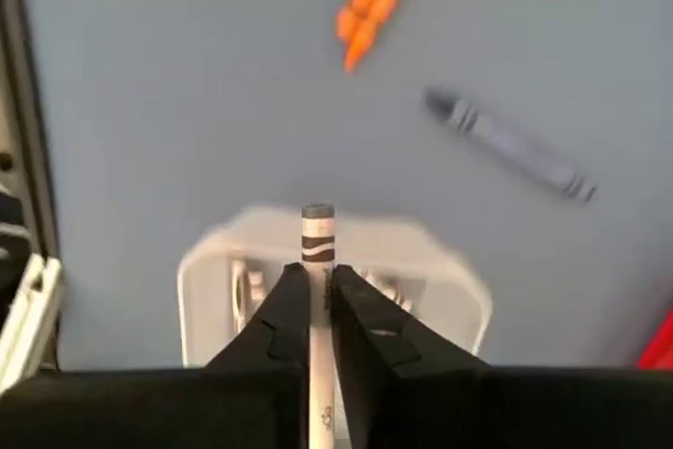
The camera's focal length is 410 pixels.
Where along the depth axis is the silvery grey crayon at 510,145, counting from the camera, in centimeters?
19.1 cm
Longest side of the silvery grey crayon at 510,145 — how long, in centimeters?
9.7 cm
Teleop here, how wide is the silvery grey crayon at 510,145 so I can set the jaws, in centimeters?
1.4 cm
